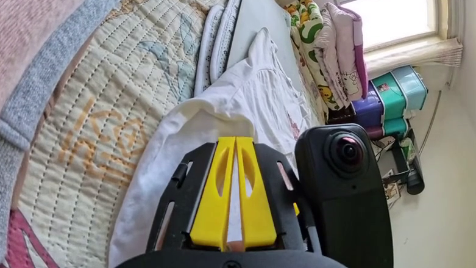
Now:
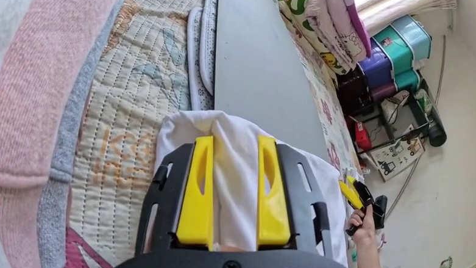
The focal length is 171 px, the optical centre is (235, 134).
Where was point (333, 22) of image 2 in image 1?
[337, 58]
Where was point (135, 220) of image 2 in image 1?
[99, 220]
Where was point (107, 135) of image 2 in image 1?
[89, 107]
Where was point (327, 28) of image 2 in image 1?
[331, 62]
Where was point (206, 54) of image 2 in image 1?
[219, 52]
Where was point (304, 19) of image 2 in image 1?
[311, 49]
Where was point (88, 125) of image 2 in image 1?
[70, 87]
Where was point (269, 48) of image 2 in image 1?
[277, 66]
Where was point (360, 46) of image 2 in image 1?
[358, 86]
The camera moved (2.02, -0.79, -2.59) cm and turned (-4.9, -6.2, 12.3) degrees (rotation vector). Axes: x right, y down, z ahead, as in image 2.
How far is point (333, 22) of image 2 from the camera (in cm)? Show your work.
In image 1: (337, 58)
Lens distortion: too large to triangulate
Estimated depth ~ 93.4 cm
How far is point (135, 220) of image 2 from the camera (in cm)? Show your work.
In image 1: (99, 220)
Lens distortion: too large to triangulate
Estimated depth ~ 13.0 cm
